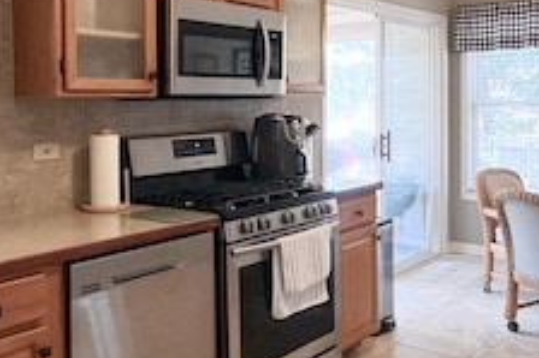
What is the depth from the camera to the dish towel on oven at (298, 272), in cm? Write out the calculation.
Opposite edges: (329, 225), (275, 319)
Real size parallel to the image plane ≈ 46.2 cm
Size in pixels = sqrt((329 - 275)^2 + (319 - 225)^2) = 108 px
Focal length ≈ 700 px
Depth = focal length * real size / size in pixels = 700 * 46.2 / 108 = 299.4 cm
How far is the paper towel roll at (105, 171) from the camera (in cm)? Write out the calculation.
Opposite edges: (105, 130), (105, 211)
Real size parallel to the image plane ≈ 33.3 cm
Size in pixels = 211 - 130 = 81 px
Depth = focal length * real size / size in pixels = 700 * 33.3 / 81 = 287.8 cm
